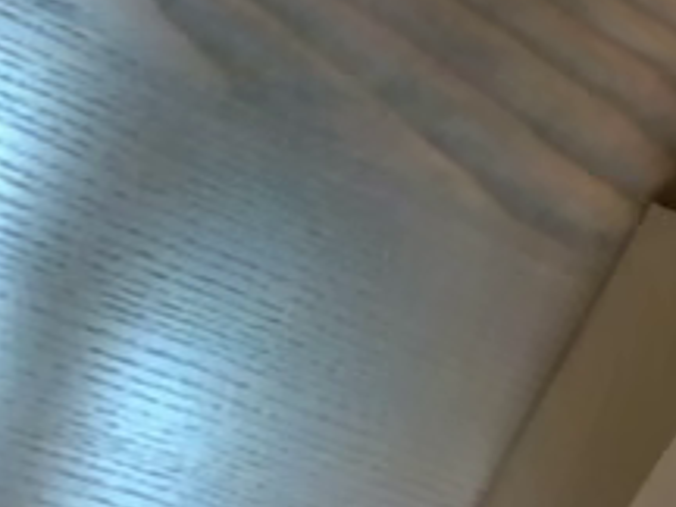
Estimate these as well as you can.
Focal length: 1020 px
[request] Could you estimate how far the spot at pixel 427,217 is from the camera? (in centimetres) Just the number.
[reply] 25.4
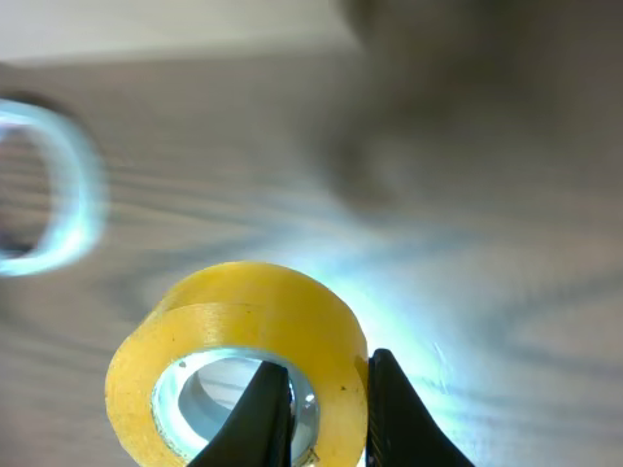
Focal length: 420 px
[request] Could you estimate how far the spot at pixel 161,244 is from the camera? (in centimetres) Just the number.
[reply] 22.8
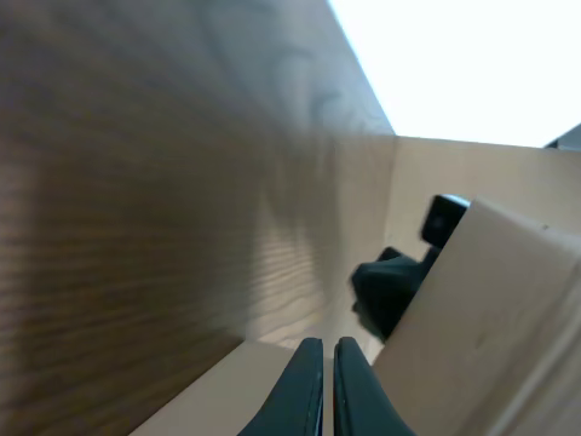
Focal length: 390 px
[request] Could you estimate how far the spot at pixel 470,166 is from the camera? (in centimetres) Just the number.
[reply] 93.1
